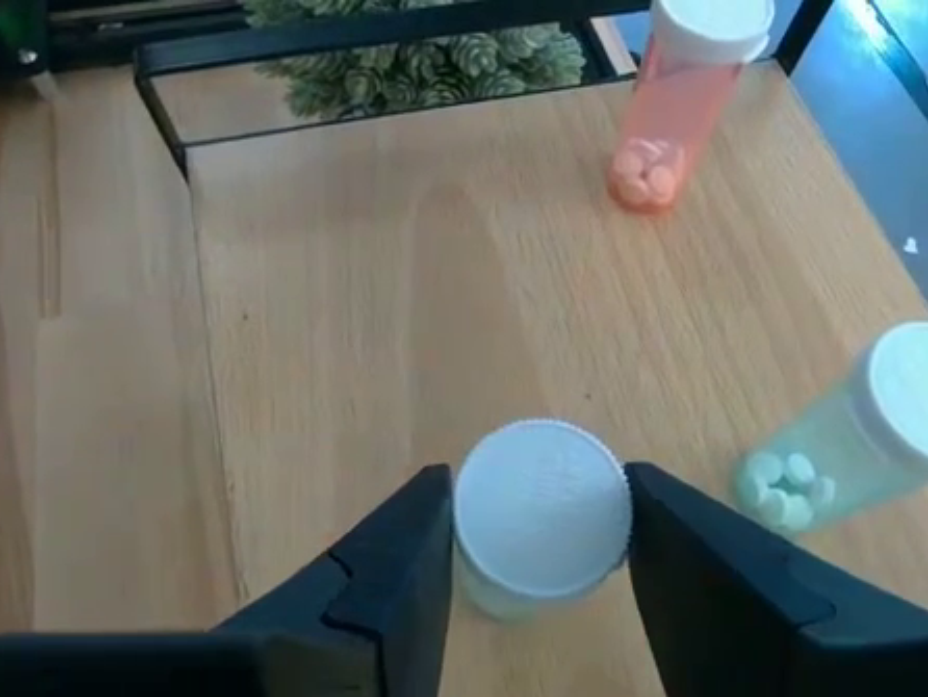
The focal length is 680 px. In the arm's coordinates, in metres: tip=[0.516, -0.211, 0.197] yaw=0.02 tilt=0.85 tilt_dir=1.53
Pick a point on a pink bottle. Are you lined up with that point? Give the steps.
Pink bottle: at (708, 32)
Spot straight below the gripper: (547, 489)
Gap right in the image ≈ 0.038 m
Gap up in the image ≈ 0.101 m
Image right, in the arm's axes = (cos(yaw), sin(yaw)) = (cos(0.02), sin(0.02)) = (1.000, 0.020)
Image up, in the arm's axes = (-sin(yaw), cos(yaw)) = (-0.020, 1.000)
Move = gap right * image right + gap up * image up = 0.038 * (1.000, 0.020) + 0.101 * (-0.020, 1.000) = (0.036, 0.102) m
Target = tip + move = (0.516, -0.211) + (0.036, 0.102) = (0.552, -0.109) m
Distance to move = sqrt(0.036^2 + 0.102^2) = 0.108 m
Lined up (within 0.02 m)? 0.108 >= 0.02, so no
